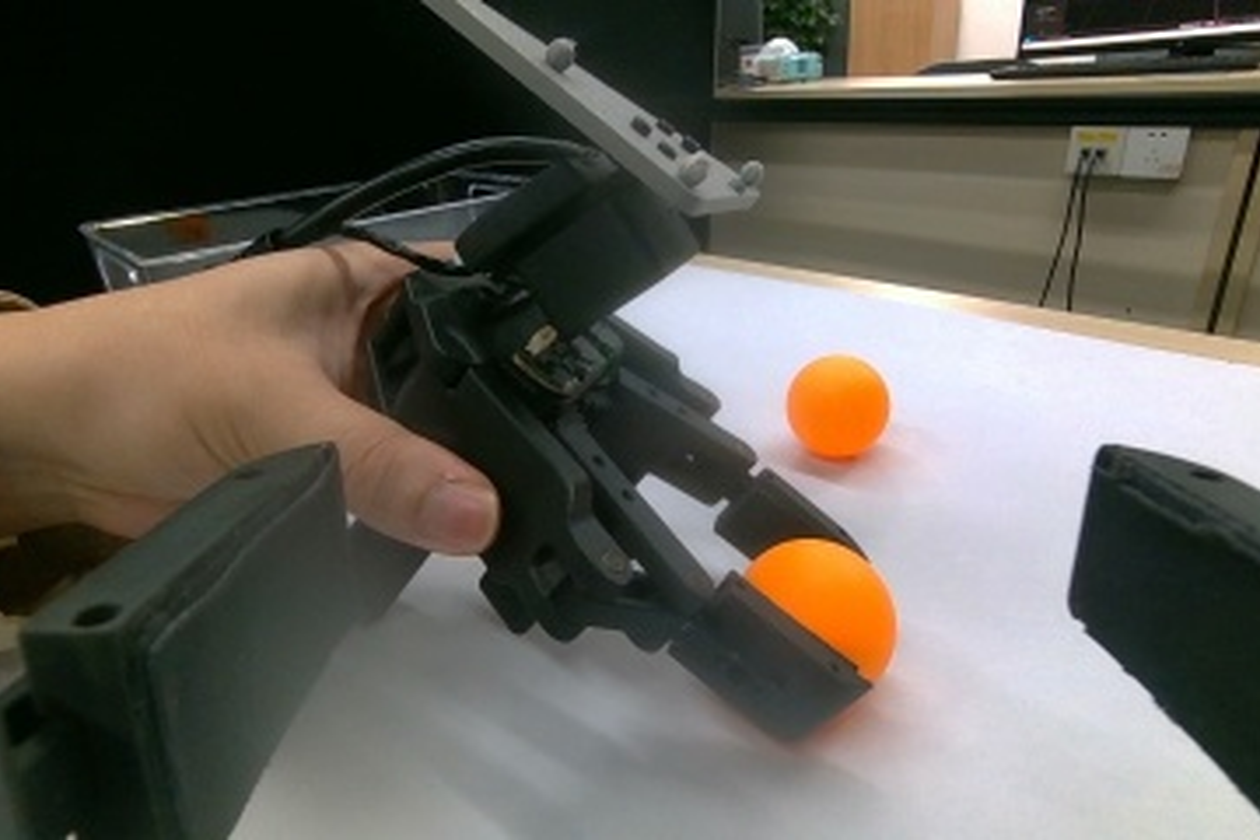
The orange ball located at (x=813, y=575) — how long is it?
[A] 3.4 cm [B] 7.2 cm
[A]
What's the depth of the orange ball located at (x=813, y=575) in this frame?
[A] 11.5 cm [B] 41.3 cm [C] 27.0 cm [D] 17.6 cm
[D]
